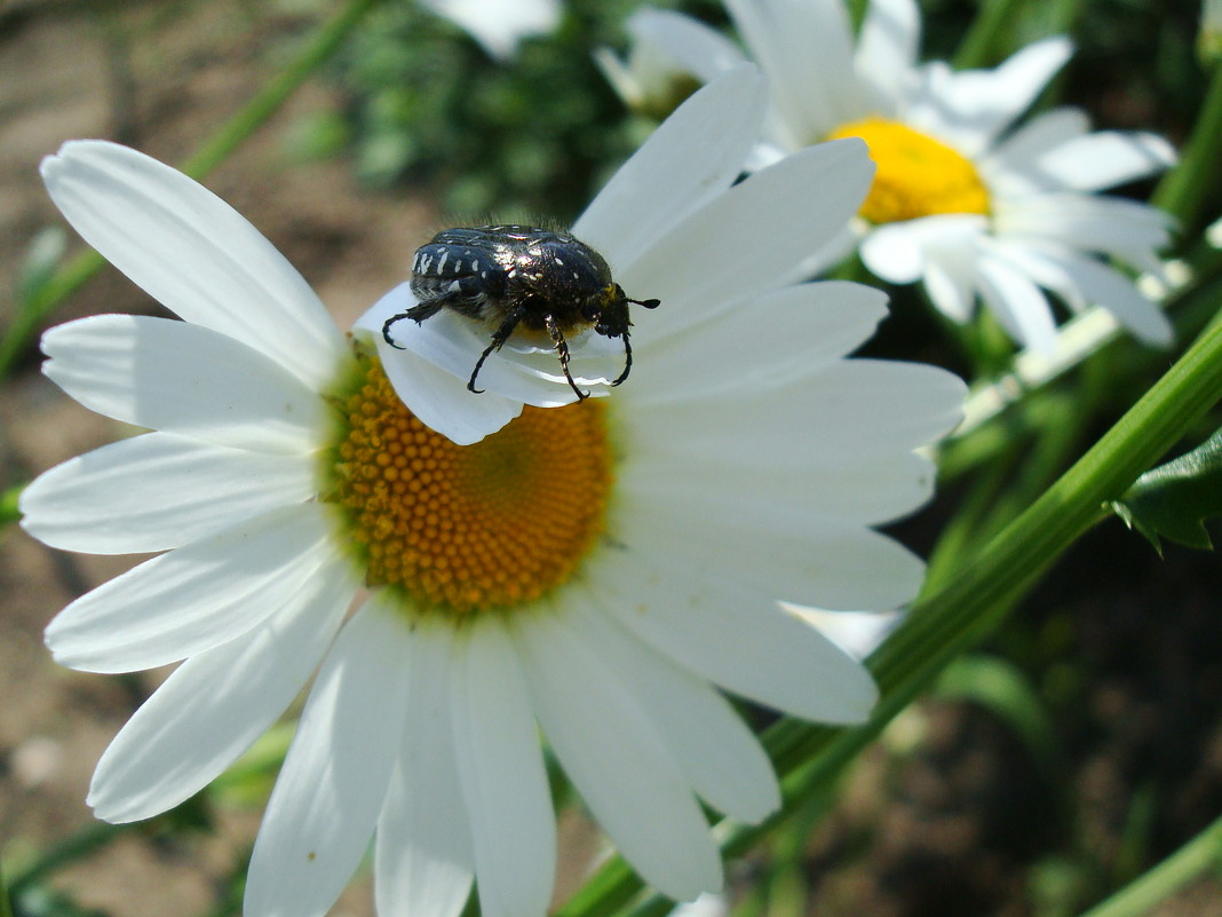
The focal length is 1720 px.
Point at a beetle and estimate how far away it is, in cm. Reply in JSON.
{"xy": [520, 289], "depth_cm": 8.3}
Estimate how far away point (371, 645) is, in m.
0.087
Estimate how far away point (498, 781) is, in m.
0.085
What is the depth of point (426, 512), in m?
0.090
